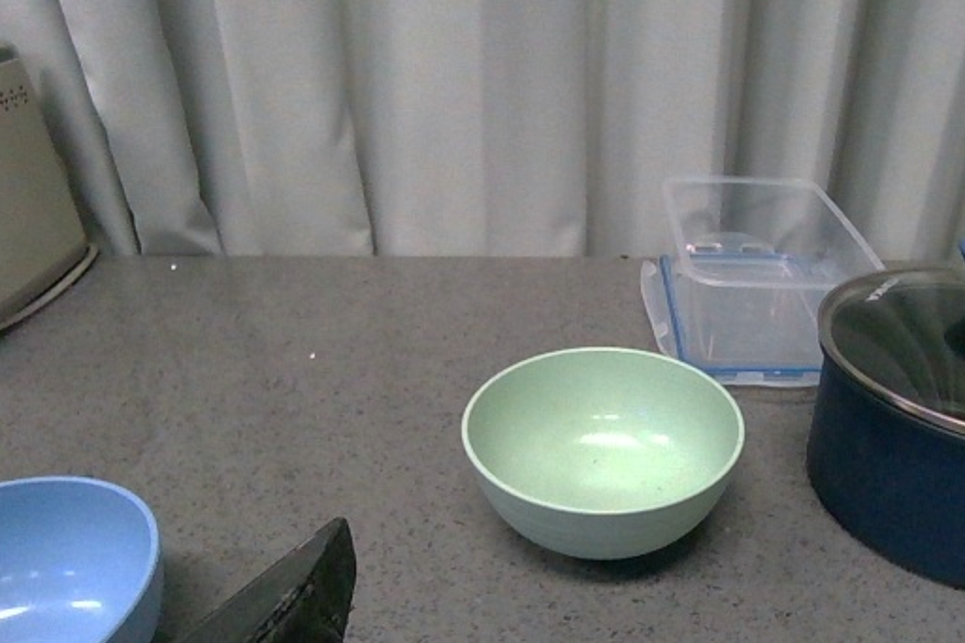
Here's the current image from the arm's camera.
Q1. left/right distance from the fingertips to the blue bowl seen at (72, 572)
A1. Roughly 24.3 centimeters left for the blue bowl seen at (72, 572).

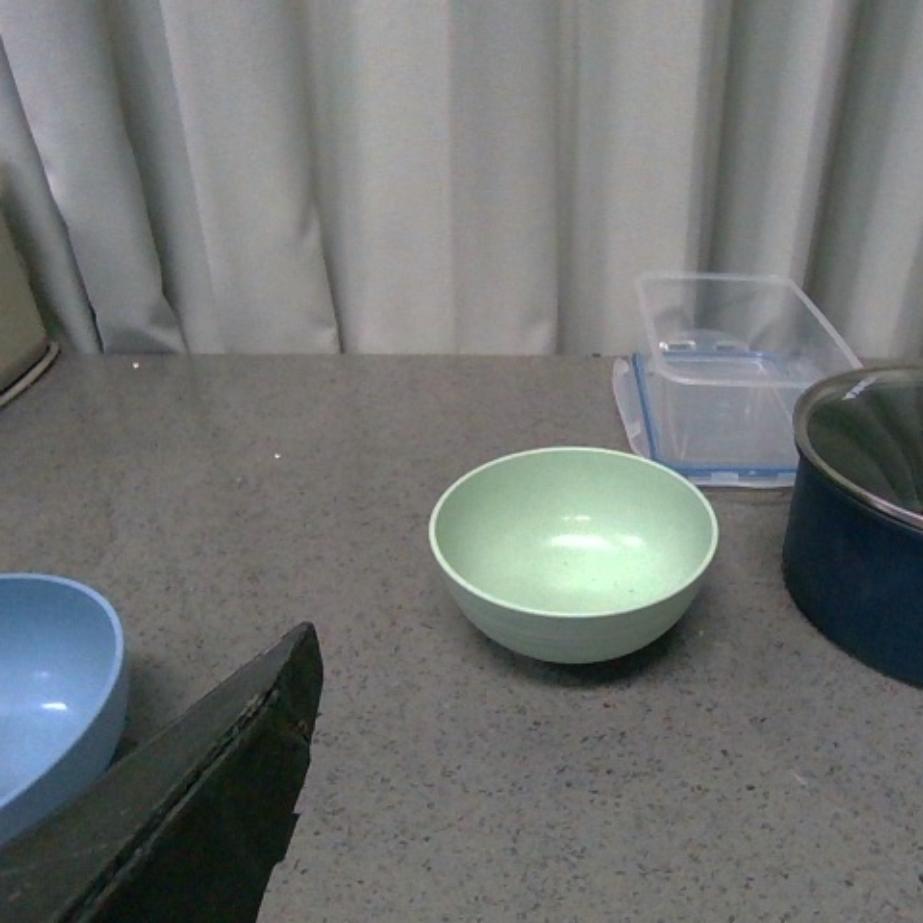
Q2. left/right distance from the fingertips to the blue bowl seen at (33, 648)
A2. Roughly 24.3 centimeters left for the blue bowl seen at (33, 648).

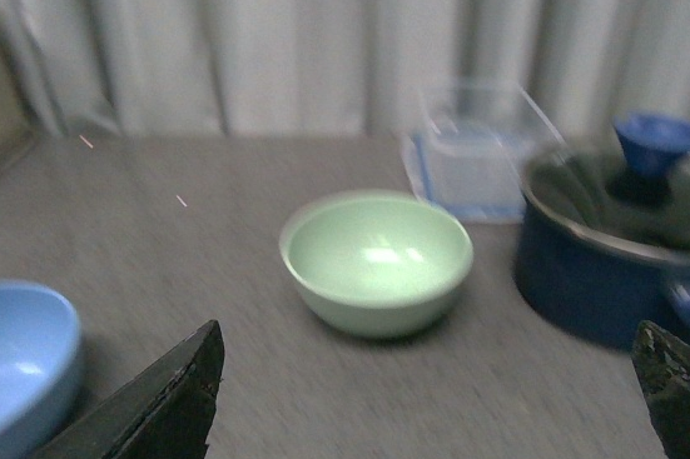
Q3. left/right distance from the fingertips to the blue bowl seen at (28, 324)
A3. Roughly 25.7 centimeters left for the blue bowl seen at (28, 324).

